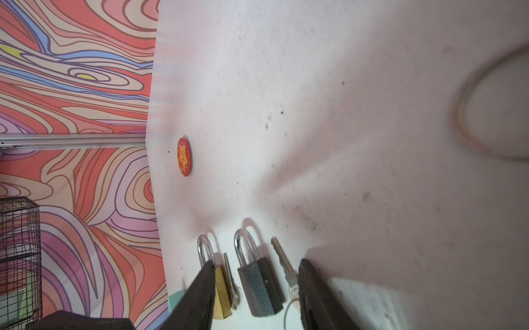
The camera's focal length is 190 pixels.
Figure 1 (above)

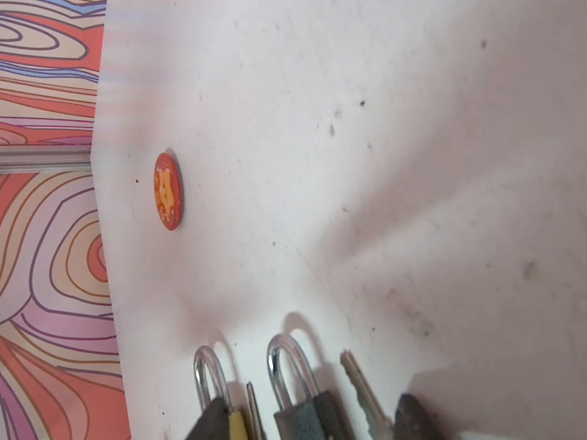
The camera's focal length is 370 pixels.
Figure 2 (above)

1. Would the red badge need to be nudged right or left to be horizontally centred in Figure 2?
Right
